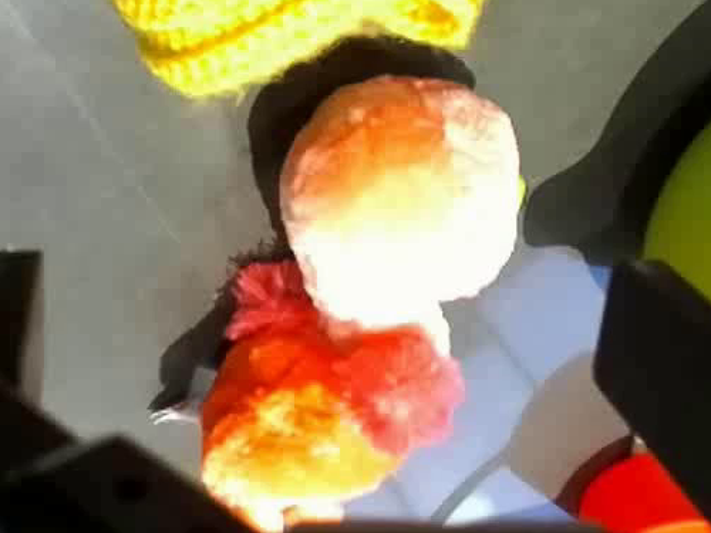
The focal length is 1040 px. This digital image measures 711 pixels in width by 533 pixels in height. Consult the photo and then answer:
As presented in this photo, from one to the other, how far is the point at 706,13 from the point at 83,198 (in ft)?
0.81

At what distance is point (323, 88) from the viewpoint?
378 mm

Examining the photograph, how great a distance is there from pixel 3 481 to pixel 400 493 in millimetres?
459

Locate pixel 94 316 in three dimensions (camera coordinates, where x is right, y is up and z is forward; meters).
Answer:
(-0.102, -0.020, 0.401)

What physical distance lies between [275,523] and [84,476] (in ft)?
1.23

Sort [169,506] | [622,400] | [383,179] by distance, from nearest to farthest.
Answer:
[169,506]
[622,400]
[383,179]

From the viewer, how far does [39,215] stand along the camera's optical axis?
0.36 m

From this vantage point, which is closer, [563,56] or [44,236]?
[44,236]

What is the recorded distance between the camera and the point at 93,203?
370 mm

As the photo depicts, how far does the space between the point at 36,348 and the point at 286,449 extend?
0.863ft

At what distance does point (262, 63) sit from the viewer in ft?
0.99

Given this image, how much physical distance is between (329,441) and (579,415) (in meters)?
0.20

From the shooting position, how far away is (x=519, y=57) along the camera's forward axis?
0.41 meters

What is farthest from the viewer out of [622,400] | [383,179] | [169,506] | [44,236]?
[44,236]

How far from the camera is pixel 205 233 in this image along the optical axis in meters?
0.40

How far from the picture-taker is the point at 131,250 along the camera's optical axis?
0.39 metres

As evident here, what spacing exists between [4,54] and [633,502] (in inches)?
15.35

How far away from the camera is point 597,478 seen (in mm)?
583

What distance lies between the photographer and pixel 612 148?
452 millimetres

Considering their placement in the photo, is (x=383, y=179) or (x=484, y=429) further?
(x=484, y=429)

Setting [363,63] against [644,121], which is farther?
[644,121]

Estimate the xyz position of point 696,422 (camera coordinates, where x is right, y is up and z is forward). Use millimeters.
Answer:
(43, -20, 149)

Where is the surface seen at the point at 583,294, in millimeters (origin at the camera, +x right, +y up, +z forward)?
(99, -12, 501)
